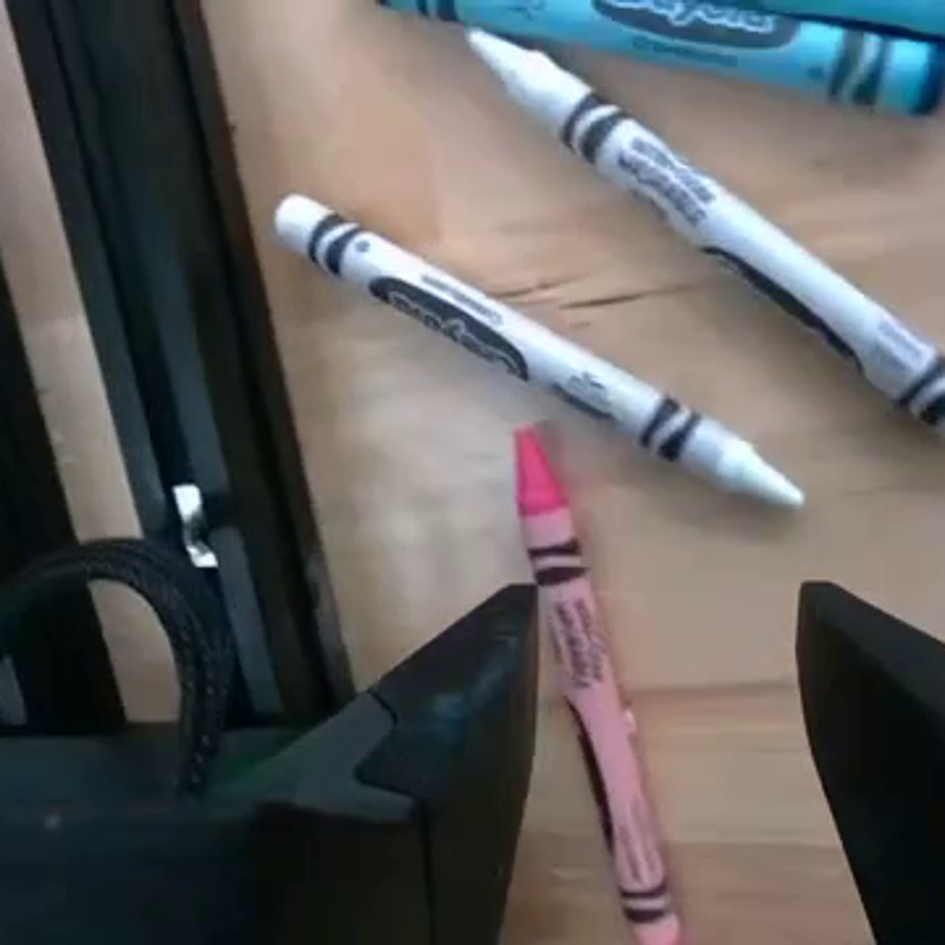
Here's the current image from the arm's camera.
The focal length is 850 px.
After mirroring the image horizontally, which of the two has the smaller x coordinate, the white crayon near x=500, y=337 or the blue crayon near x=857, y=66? the blue crayon
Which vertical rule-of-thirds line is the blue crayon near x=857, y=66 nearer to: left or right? right
